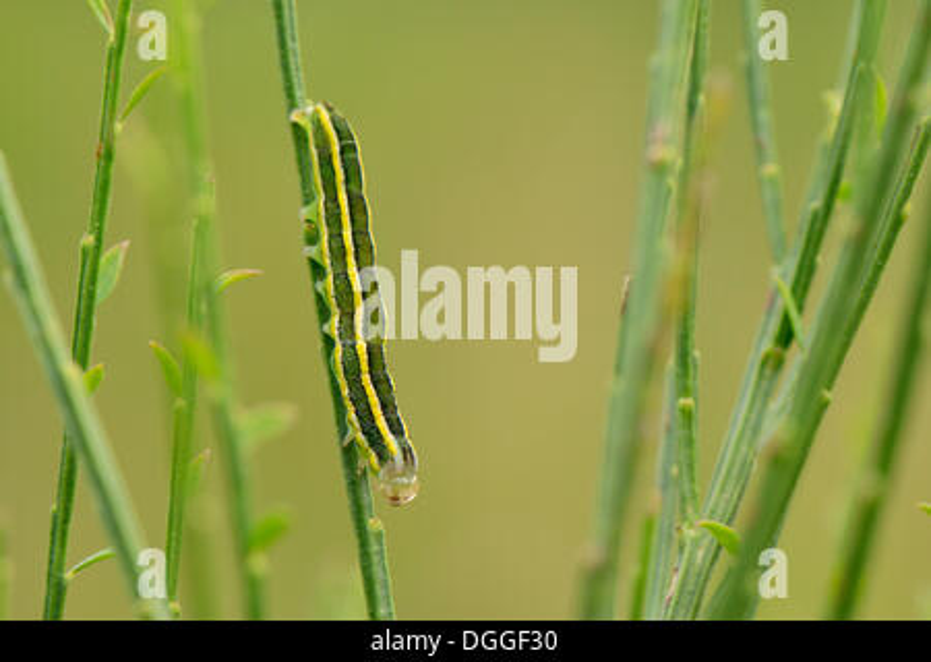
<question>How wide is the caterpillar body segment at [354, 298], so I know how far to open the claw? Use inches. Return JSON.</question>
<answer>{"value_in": 0.2}</answer>
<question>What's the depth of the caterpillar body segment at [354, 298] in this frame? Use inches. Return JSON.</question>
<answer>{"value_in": 7.2}</answer>
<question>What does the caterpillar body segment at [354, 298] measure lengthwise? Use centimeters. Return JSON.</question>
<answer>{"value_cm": 4.3}</answer>
